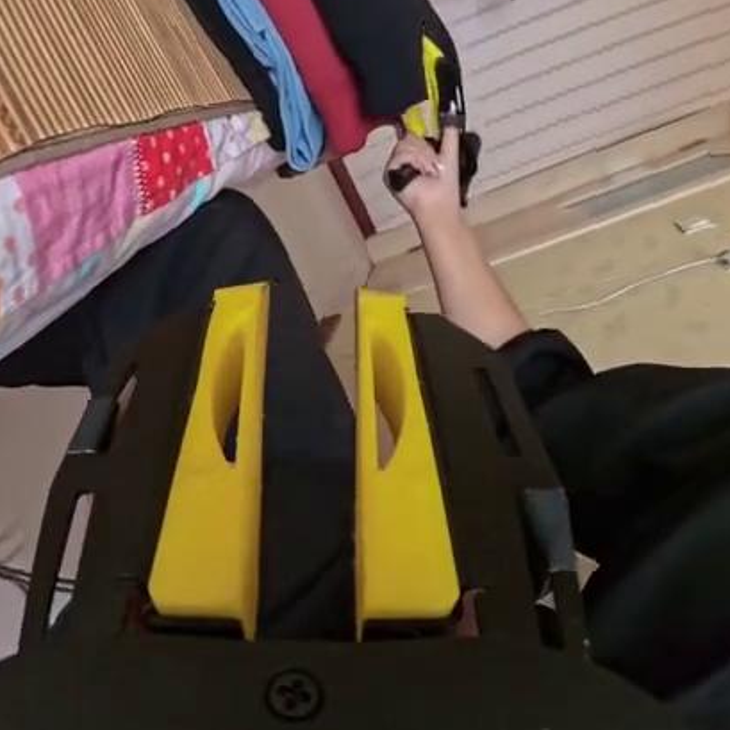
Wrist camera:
How far is the spot at pixel (72, 248) from where the picture was taken? (Unit: mm) 275 mm.
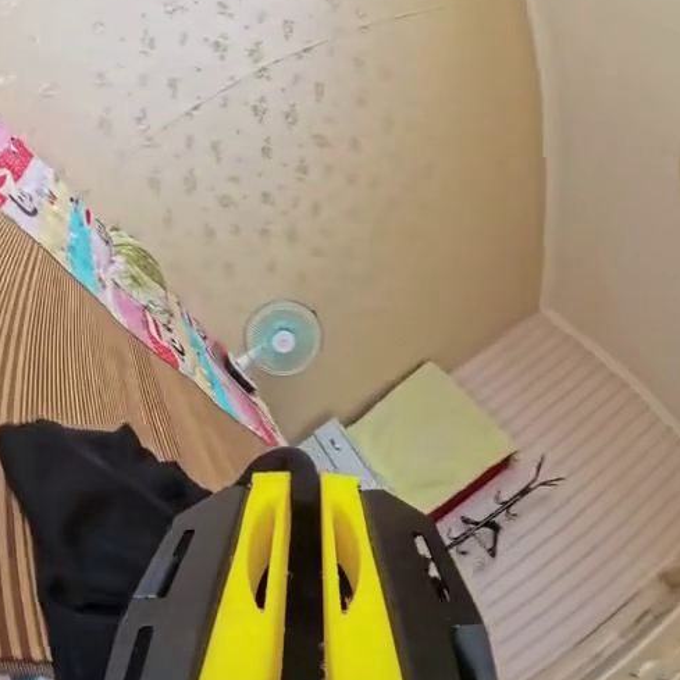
How far is the spot at pixel (606, 435) from where the picture was taken? (Unit: mm) 2713 mm.
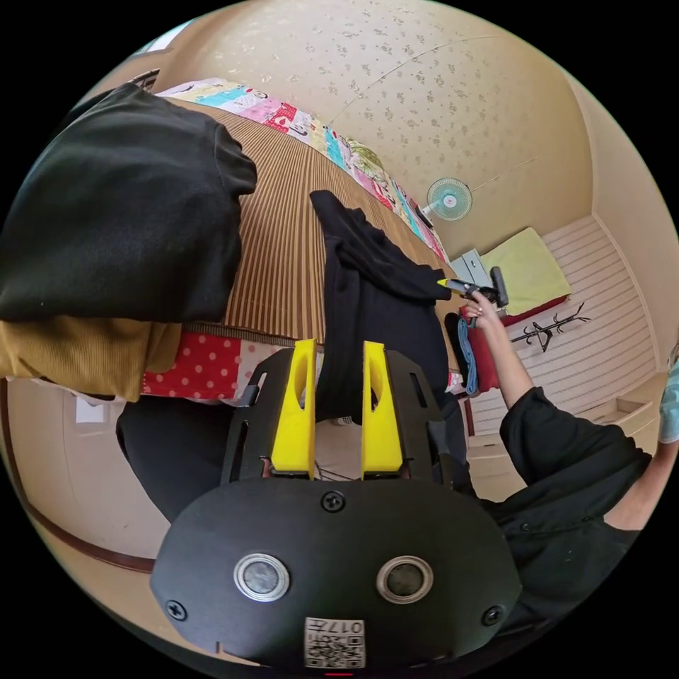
How far is the spot at pixel (511, 255) from where the picture was taken? (Unit: mm) 1796 mm.
